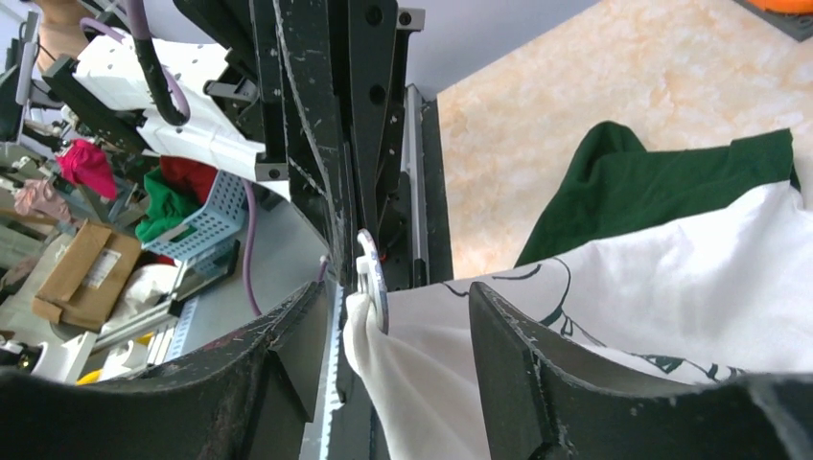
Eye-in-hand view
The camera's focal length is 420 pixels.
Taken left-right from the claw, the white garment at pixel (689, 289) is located 208 mm right.
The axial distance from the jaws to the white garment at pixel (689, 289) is 78 mm.
